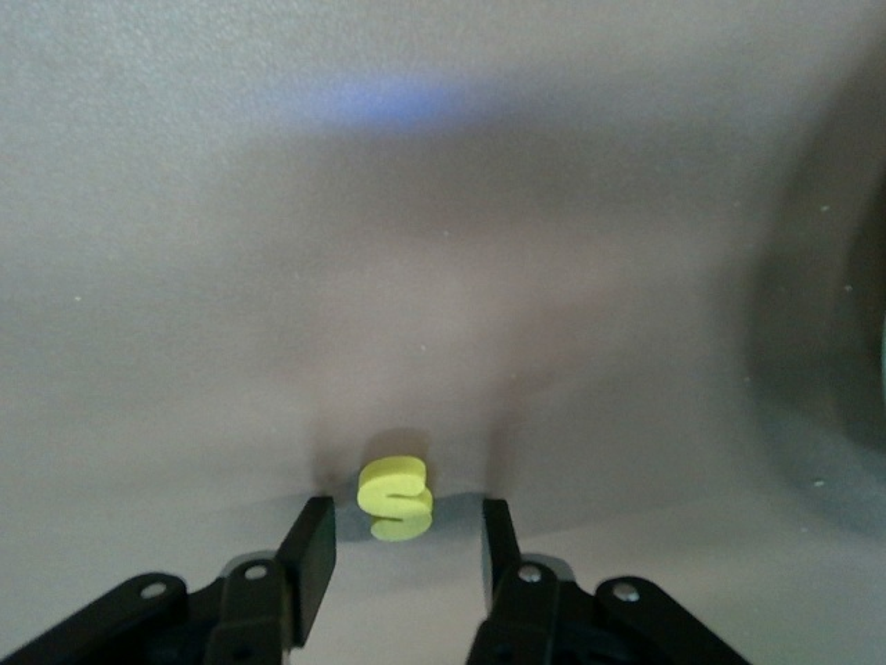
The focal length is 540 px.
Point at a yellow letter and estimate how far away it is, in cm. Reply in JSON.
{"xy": [392, 492], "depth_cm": 15.1}
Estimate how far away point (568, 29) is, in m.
0.112
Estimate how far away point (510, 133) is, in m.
0.120
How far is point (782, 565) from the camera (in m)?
0.175
